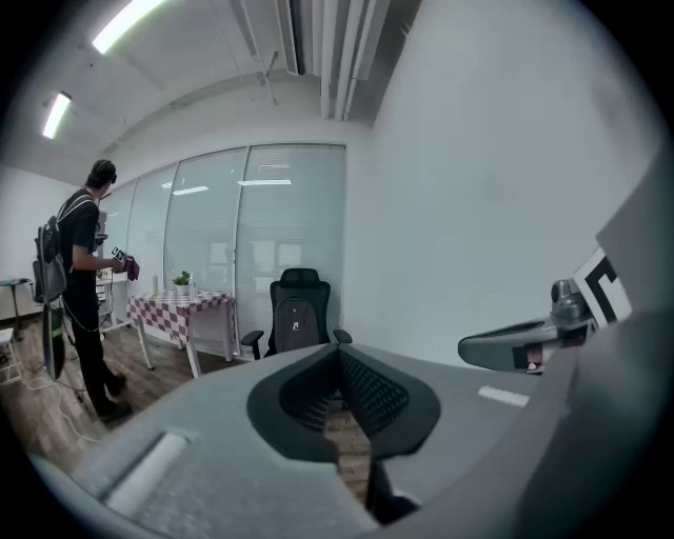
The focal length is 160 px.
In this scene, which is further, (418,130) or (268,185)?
(268,185)

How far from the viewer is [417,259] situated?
0.819m

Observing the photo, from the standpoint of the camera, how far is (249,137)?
4.644 ft

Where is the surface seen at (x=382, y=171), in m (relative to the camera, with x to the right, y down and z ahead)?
(0.406, -0.883, 1.288)

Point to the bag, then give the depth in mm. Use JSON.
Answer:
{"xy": [296, 326], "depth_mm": 1164}

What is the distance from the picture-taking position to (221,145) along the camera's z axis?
139.3 centimetres

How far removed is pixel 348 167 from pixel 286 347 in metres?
1.753

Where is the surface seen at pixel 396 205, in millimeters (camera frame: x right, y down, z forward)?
(420, -449, 1064)

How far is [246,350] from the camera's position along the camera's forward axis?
156.1 cm

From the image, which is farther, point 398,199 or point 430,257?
point 398,199

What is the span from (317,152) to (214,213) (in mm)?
1316

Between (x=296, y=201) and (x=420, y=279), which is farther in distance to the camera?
(x=296, y=201)

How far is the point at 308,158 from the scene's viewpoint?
1496 mm

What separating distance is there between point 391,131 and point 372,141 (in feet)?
1.789

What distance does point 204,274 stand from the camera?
1.465 metres

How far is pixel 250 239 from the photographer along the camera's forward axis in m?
1.492

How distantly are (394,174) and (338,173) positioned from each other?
681mm

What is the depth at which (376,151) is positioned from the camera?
56.24 inches
